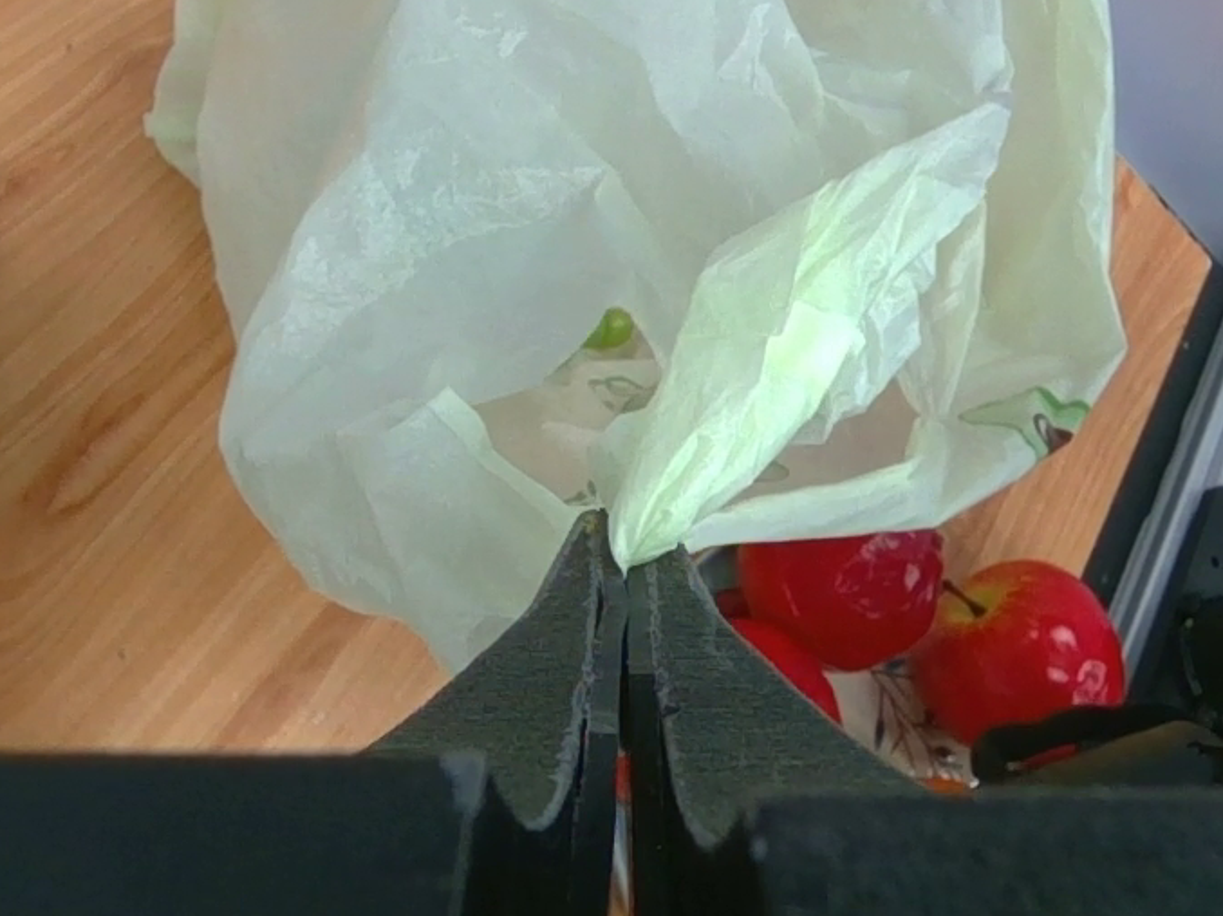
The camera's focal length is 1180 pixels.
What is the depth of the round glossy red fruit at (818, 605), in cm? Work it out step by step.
Real size ≈ 6.7 cm
Edges: (750, 611), (937, 596)
Size in pixels = √((937 − 750)² + (611 − 596)²) = 188 px
Distance = focal length × real size ÷ size in pixels = 1180 × 6.7 ÷ 188 = 42.1 cm
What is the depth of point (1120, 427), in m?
0.63
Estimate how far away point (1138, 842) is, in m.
0.03
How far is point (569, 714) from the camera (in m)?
0.09
